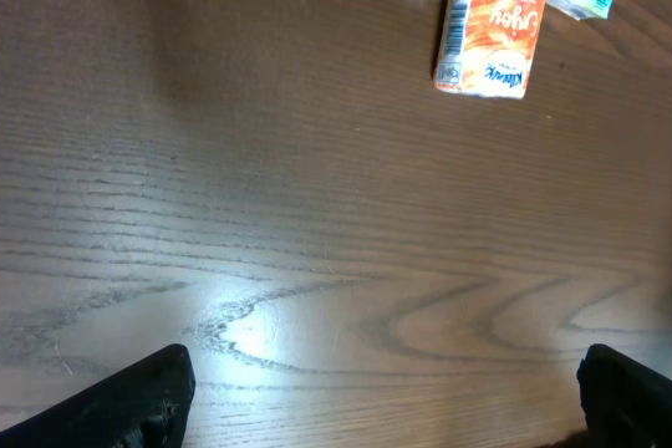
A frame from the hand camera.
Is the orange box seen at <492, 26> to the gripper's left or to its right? To center on the orange box seen at <492, 26>, the arm must translate right.
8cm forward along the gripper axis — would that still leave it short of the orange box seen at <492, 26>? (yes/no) Yes
